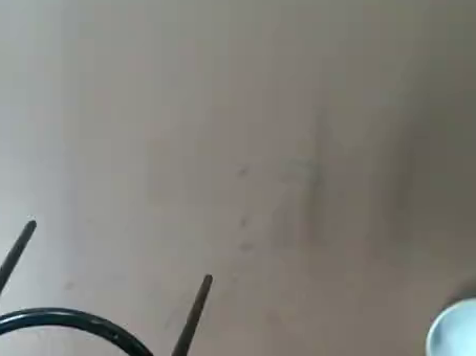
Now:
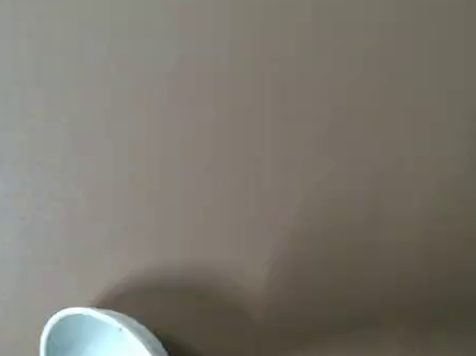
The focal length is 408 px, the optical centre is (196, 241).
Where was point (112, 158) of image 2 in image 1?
[453, 216]
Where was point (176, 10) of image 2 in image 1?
out of view
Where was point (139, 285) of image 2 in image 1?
[467, 279]
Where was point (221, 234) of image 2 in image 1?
out of view
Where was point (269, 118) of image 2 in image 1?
out of view
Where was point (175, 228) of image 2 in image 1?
out of view
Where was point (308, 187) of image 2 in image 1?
out of view
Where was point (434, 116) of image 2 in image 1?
out of view
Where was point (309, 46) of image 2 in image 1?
out of view
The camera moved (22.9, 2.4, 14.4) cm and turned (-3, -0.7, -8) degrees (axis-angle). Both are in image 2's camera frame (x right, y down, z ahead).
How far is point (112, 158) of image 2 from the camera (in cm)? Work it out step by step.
In image 1: (453, 216)
Lens distortion: small
With the camera's turn undone = (453, 216) rotated by (3, 0.7, 8) degrees = (463, 231)
Parallax in x = 463 - 112 = 351 px
Pixels from centre = 463 - 196 = 267 px
Depth = (focal length * move right - pixels from centre * move ahead) / parallax = (408 * 22.9 - 267 * 14.4) / 351 = (9343.2 - 3844.8) / 351 = 5498.4 / 351 = 15.7 cm
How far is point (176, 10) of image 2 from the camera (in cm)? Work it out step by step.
In image 1: out of view, so can't triangulate
Depth: about 13.8 cm
